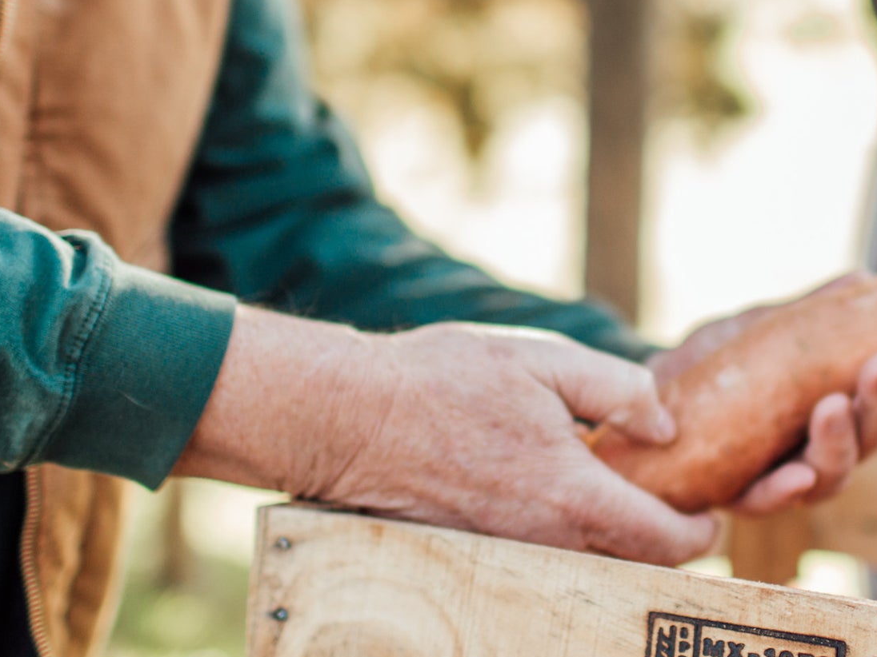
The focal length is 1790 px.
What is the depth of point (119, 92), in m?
0.840
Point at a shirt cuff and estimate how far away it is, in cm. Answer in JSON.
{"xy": [144, 377], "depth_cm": 62.3}
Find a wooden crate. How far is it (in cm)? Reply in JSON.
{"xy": [845, 655], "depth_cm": 59.1}
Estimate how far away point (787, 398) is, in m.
0.854
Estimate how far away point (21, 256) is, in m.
0.607
